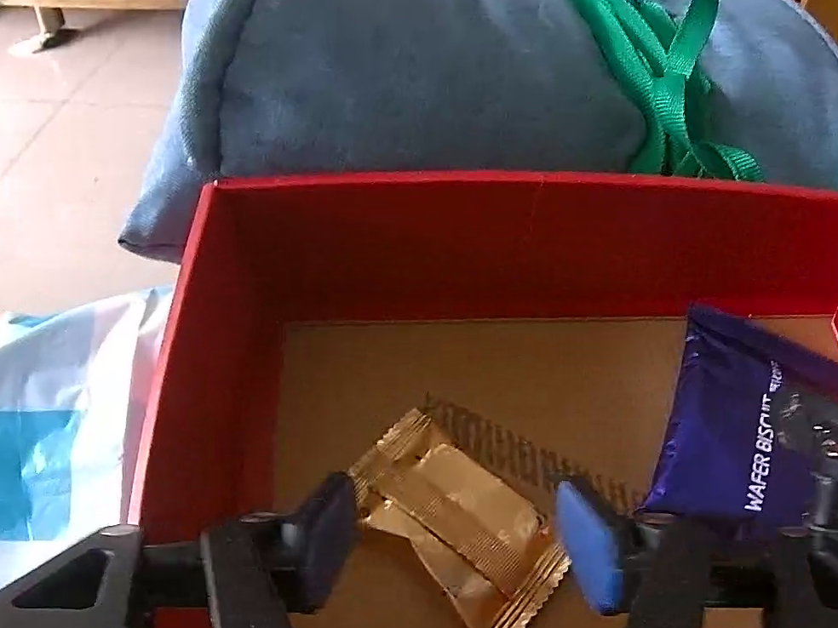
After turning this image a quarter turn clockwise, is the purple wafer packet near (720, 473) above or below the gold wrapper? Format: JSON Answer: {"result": "below"}
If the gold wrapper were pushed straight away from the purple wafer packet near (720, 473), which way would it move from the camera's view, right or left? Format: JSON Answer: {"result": "left"}
